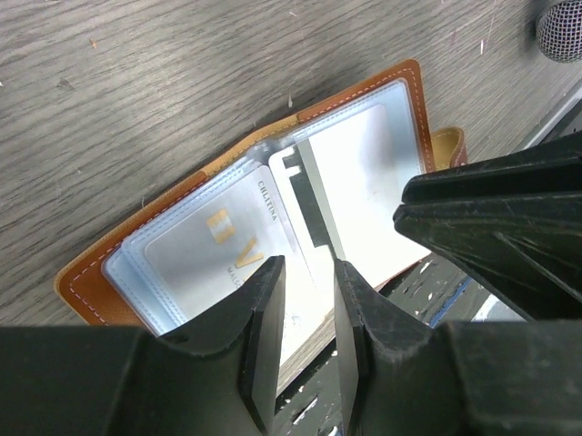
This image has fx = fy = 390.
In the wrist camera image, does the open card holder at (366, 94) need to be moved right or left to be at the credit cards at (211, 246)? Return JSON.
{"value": "left"}
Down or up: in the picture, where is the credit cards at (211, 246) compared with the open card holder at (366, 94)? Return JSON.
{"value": "down"}
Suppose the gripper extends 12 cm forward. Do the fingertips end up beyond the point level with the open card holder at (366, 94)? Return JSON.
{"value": true}
